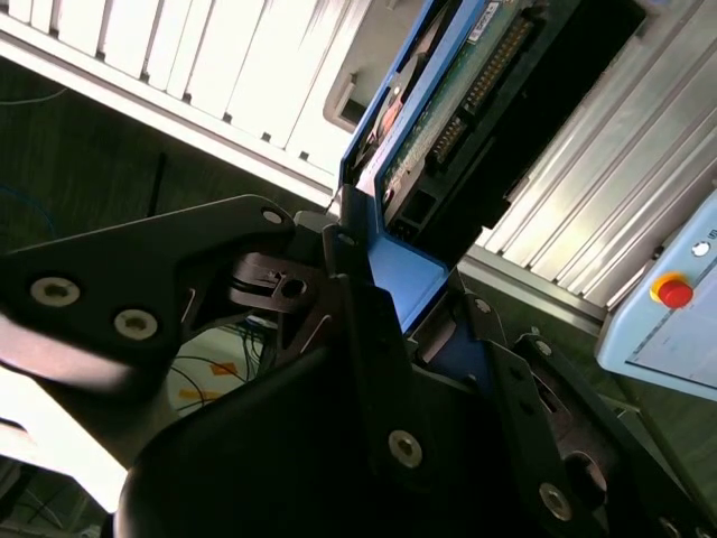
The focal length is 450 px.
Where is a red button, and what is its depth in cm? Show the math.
Position in the image: (676, 291)
Edge pixels: (675, 279), (675, 307)
Apparent span = 307 - 279 = 28 px
Actual span ≈ 2.9 cm
Depth = focal length × actual span / apparent span = 450 × 2.9 / 28 = 46.6 cm
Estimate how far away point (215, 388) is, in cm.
154.1
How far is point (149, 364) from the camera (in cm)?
6.4
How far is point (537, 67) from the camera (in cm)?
9.8
